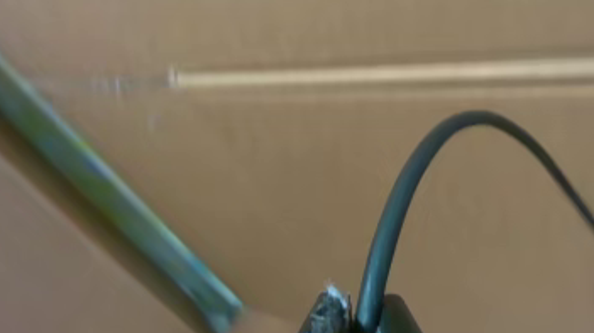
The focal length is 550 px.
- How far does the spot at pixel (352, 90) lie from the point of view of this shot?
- 35.1 cm.
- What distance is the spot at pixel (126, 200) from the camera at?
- 69.0 cm.
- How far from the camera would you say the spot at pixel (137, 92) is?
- 48.2 cm.
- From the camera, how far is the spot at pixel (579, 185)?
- 32.3 cm.
